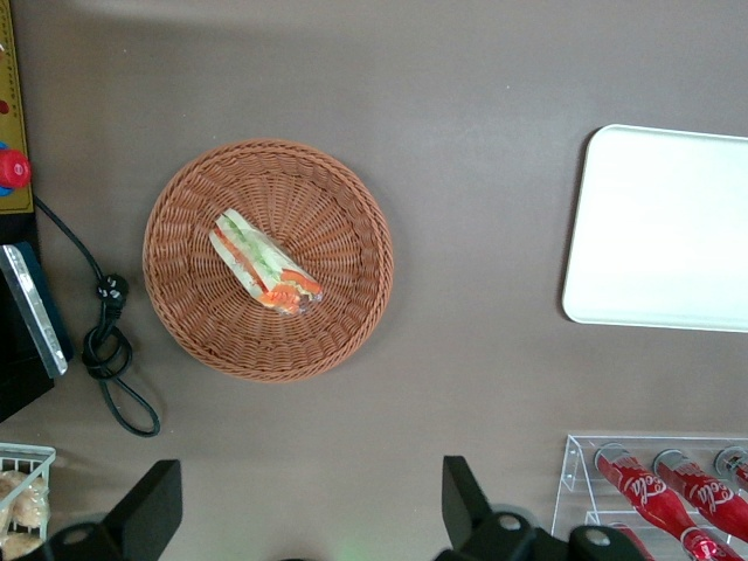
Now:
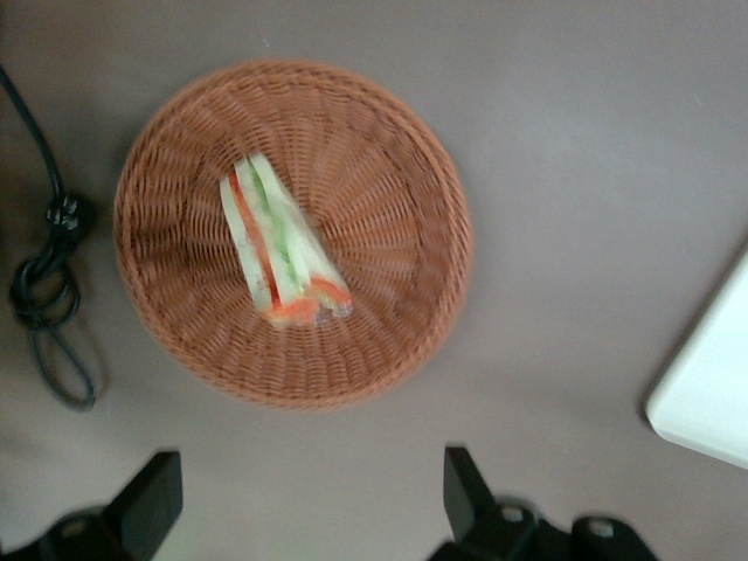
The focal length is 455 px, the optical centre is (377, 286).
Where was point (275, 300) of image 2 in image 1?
[264, 290]
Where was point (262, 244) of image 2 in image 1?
[246, 260]
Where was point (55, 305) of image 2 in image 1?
[115, 359]
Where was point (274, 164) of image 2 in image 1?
[240, 211]
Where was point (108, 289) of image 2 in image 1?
[149, 336]
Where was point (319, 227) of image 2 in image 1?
[283, 244]
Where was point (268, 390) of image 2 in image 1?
[281, 368]
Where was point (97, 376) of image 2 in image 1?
[157, 406]
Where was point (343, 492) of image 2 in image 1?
[364, 443]
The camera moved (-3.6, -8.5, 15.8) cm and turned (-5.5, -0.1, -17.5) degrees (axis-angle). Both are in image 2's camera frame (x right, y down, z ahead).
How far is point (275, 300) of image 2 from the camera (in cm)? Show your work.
Same point in image 1: (264, 290)
Lens distortion: small
With the camera's turn undone = (264, 290) rotated by (5.5, 0.1, 17.5) degrees = (275, 213)
Shift in y = 213 - 300 = -87 px
Pixels from centre = 213 - 286 = -73 px
Depth = (focal length * move down - pixels from centre * move ahead) / shift = (455 * (-8.5) - (-73) * 15.8) / (-87) = (-3867.5 - (-1153.4)) / (-87) = -2714.1 / (-87) = 31.2 cm
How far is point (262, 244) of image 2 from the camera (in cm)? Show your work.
Same point in image 1: (246, 260)
Lens distortion: small
With the camera's turn undone = (246, 260) rotated by (5.5, 0.1, 17.5) degrees = (266, 178)
Shift in y = 178 - 244 = -66 px
Pixels from centre = 178 - 286 = -108 px
Depth = (focal length * move down - pixels from centre * move ahead) / shift = (455 * (-8.5) - (-108) * 15.8) / (-66) = (-3867.5 - (-1706.4)) / (-66) = -2161.1 / (-66) = 32.7 cm
